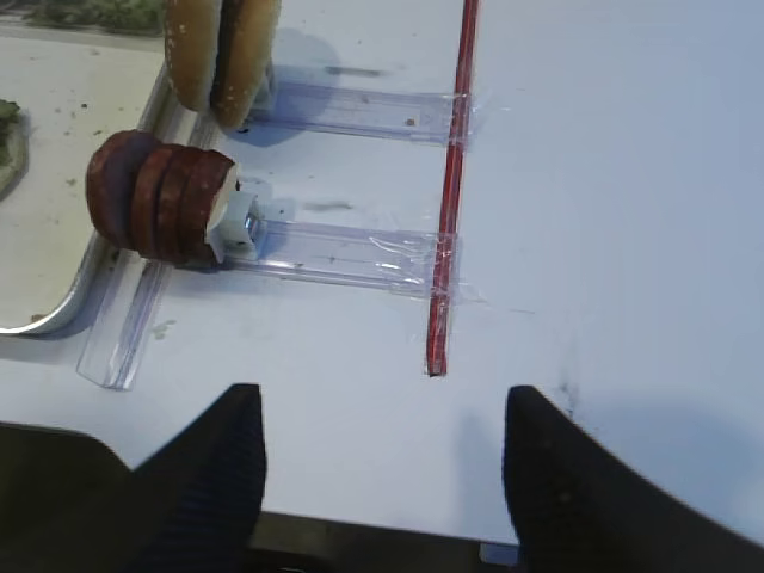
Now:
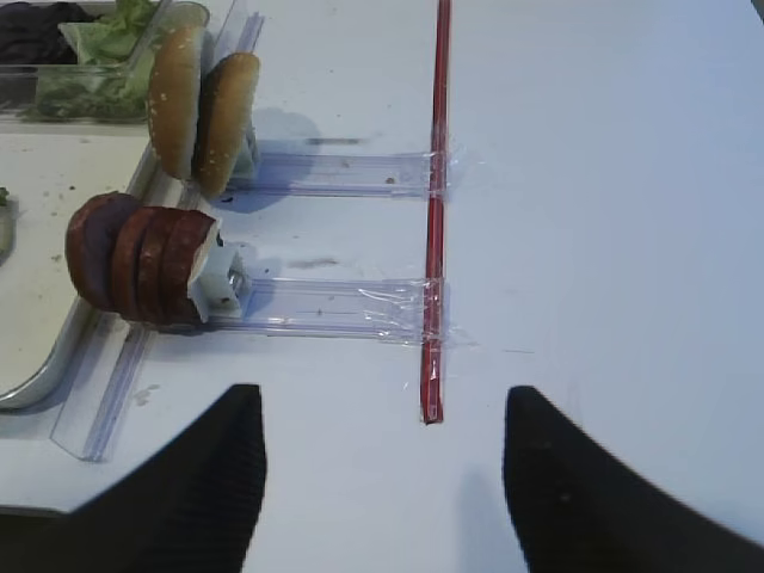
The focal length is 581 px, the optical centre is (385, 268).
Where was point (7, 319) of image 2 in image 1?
[25, 243]
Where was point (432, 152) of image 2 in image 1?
[456, 93]
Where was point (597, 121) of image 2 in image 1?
[630, 70]
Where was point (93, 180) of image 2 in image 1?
[105, 100]
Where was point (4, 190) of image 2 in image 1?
[14, 105]
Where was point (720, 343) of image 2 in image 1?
[719, 318]
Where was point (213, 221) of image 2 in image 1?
[231, 164]
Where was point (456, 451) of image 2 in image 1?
[456, 405]
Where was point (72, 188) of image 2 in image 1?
[84, 105]
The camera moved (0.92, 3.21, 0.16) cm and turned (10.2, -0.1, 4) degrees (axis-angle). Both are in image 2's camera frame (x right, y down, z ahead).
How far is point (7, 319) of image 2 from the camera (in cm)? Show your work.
In image 1: (25, 243)
Lens distortion: small
With the camera's turn undone = (25, 243) rotated by (-10.2, 0.1, -4) degrees = (25, 372)
Shift in y = 372 - 319 = 53 px
Pixels from centre = 372 - 268 = 104 px
Depth = (focal length × move down - pixels from centre × move ahead) / shift = (581 × 3.21 - 104 × 0.16) / 53 = (1865.01 - 16.64) / 53 = 1848.37 / 53 = 34.9 cm
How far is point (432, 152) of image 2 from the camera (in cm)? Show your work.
In image 1: (456, 93)
Lens distortion: small
With the camera's turn undone = (456, 93) rotated by (-10.2, 0.1, -4) degrees = (446, 197)
Shift in y = 197 - 152 = 45 px
Pixels from centre = 197 - 268 = -71 px
Depth = (focal length × move down - pixels from centre × move ahead) / shift = (581 × 3.21 - (-71) × 0.16) / 45 = (1865.01 - (-11.36)) / 45 = 1876.37 / 45 = 41.7 cm
